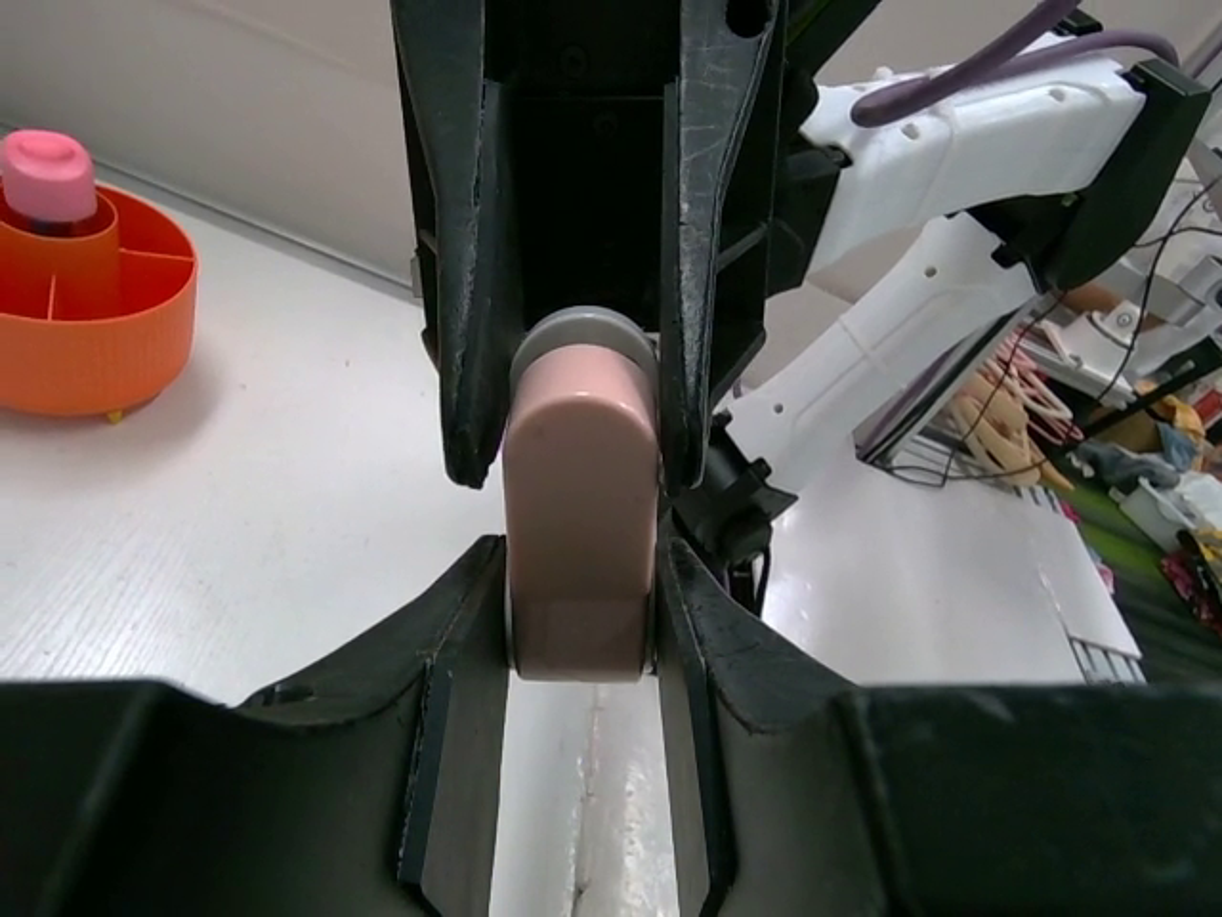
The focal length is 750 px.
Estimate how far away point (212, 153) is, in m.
0.705
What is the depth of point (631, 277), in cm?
17.4
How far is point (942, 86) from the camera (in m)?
0.315
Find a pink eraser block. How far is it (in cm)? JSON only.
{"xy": [44, 163], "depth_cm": 40.6}
